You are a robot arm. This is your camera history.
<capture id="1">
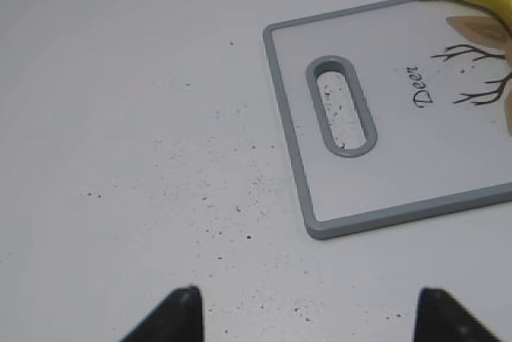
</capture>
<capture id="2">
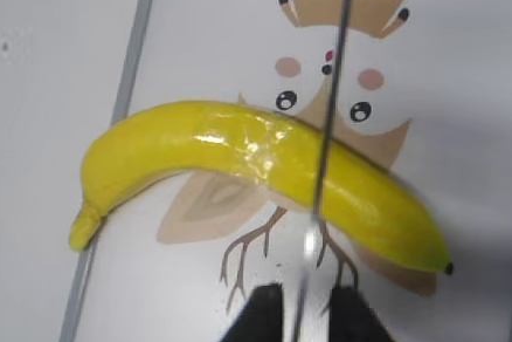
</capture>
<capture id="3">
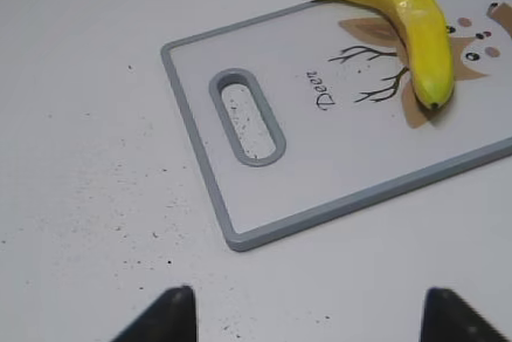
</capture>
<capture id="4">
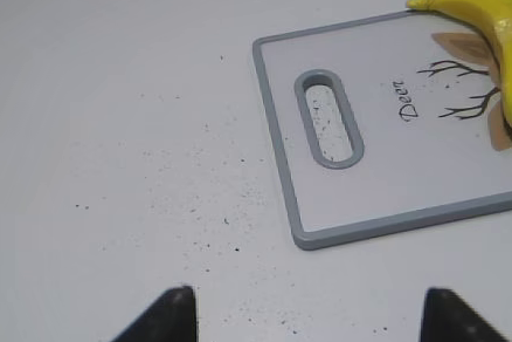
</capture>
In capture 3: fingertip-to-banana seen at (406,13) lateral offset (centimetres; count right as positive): 8.1
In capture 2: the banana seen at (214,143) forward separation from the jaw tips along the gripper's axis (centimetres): 14.4
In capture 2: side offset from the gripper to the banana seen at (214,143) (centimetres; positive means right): -4.0
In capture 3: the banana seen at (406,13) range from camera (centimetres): 45.4
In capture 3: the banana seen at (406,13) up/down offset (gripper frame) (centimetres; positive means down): -3.6
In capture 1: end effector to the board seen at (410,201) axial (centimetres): 25.5
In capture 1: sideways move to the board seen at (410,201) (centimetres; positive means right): 7.2
